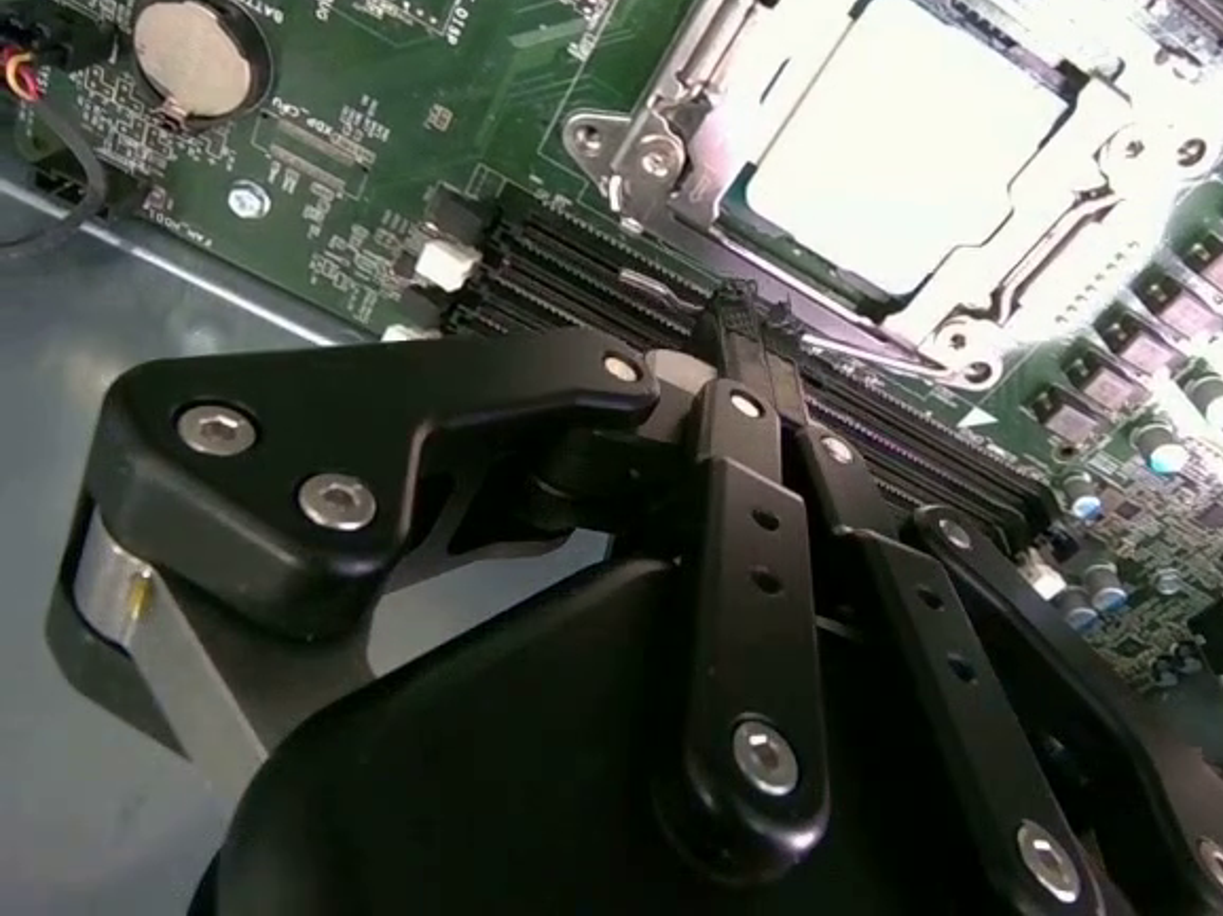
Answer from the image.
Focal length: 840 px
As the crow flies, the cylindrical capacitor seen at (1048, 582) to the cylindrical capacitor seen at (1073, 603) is 0.029 meters.
